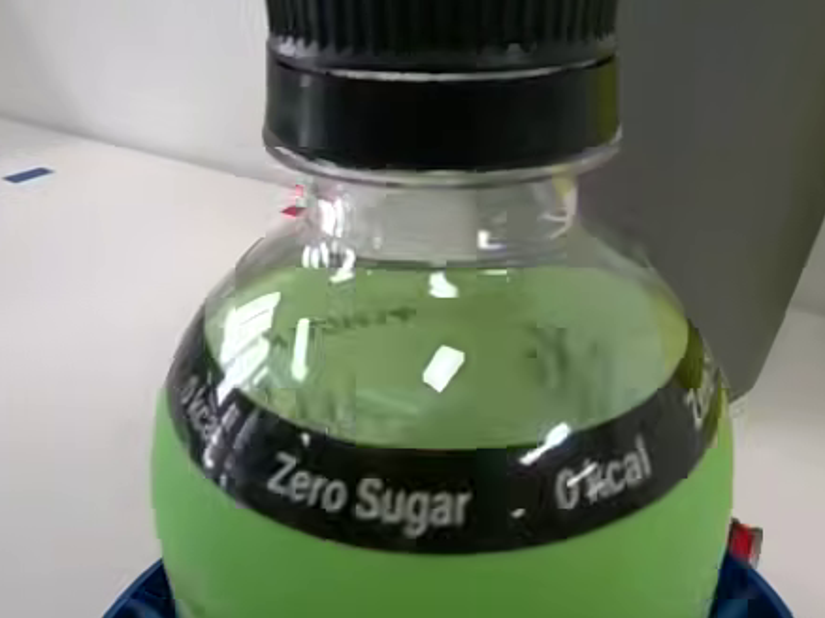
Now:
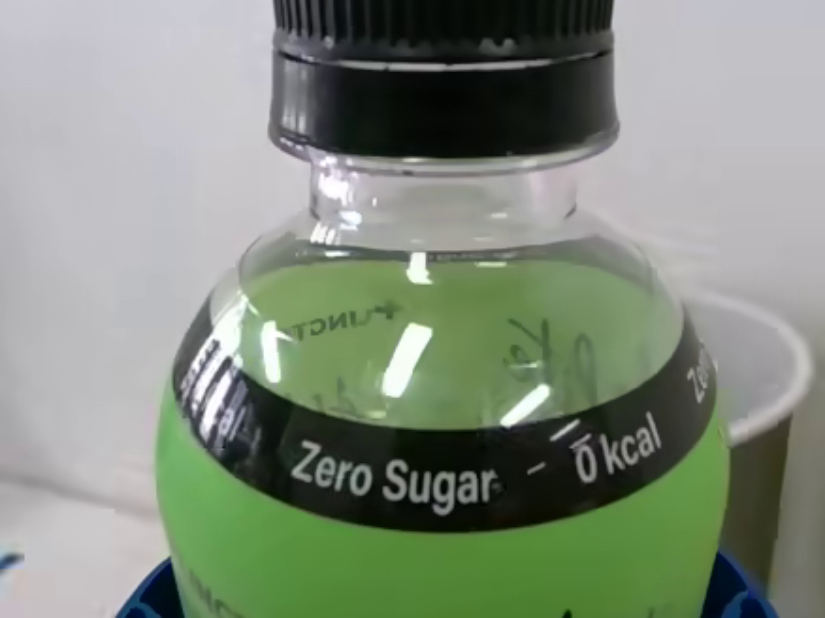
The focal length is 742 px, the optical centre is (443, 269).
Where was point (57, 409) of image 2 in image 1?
[93, 40]
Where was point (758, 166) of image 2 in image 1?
out of view
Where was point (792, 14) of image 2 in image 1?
out of view
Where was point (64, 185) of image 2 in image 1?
out of view
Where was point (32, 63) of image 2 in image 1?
out of view
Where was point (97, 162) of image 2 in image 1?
out of view
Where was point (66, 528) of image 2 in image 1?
[96, 160]
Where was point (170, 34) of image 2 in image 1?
out of view
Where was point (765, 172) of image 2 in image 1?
out of view
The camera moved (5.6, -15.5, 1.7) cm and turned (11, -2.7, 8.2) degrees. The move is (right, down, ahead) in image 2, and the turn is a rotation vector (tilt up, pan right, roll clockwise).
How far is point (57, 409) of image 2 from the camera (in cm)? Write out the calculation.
Match in image 1: (93, 40)
Lens distortion: small
Corrected for the turn = (93, 40) rotated by (-11, 2.7, -8.2) degrees = (128, 238)
Shift in y = 238 - 409 = -171 px
Pixels from centre = 238 - 269 = -31 px
Depth = (focal length * move down - pixels from centre * move ahead) / shift = (742 * (-15.5) - (-31) * 1.7) / (-171) = (-11501 - (-52.7)) / (-171) = -11448.3 / (-171) = 66.9 cm
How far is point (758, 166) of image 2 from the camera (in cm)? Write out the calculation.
Match in image 1: out of view, so can't triangulate
Estimated depth ≈ 34.0 cm
